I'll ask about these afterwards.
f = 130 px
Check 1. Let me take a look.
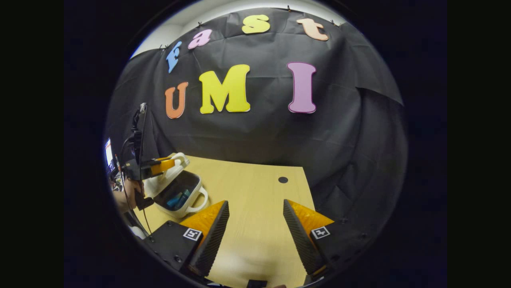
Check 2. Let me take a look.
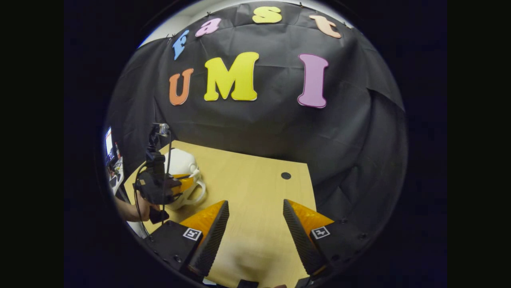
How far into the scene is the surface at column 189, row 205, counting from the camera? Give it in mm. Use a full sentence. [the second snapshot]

The picture puts the surface at column 189, row 205 at a depth of 410mm.

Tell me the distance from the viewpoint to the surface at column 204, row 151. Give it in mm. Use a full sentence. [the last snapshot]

In camera coordinates, the surface at column 204, row 151 has a depth of 839mm.

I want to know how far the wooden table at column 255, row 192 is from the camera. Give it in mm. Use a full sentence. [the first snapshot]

The picture puts the wooden table at column 255, row 192 at a depth of 576mm.

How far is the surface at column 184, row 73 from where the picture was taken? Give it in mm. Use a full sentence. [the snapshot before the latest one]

The depth of the surface at column 184, row 73 is 712mm.

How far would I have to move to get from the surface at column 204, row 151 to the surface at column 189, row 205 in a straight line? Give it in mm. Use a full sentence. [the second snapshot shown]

The real-world distance between the surface at column 204, row 151 and the surface at column 189, row 205 is approximately 499mm.

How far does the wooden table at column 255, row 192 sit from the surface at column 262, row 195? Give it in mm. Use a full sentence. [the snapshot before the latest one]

distance from the surface at column 262, row 195 to the wooden table at column 255, row 192 is roughly 48mm

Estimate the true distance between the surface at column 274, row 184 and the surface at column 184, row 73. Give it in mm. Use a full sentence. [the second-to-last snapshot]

The distance from the surface at column 274, row 184 to the surface at column 184, row 73 is 1125mm.

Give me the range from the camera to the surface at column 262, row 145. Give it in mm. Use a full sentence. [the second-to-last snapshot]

The surface at column 262, row 145 has a depth from the camera of 774mm.

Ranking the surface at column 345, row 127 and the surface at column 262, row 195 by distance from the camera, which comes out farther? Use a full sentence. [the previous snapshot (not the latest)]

For the surface at column 345, row 127 versus the surface at column 262, row 195, the deeper object is the surface at column 345, row 127.

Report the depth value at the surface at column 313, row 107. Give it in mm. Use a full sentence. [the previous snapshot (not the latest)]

Along the camera's viewing axis, the surface at column 313, row 107 is 614mm out.

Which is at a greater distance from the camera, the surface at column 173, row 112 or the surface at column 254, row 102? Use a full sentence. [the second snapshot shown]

Depth comparison of the surface at column 173, row 112 and the surface at column 254, row 102: the farther is the surface at column 173, row 112.

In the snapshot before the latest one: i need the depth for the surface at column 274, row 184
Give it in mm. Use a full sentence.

Relative to the camera, the surface at column 274, row 184 sits at a depth of 631mm.

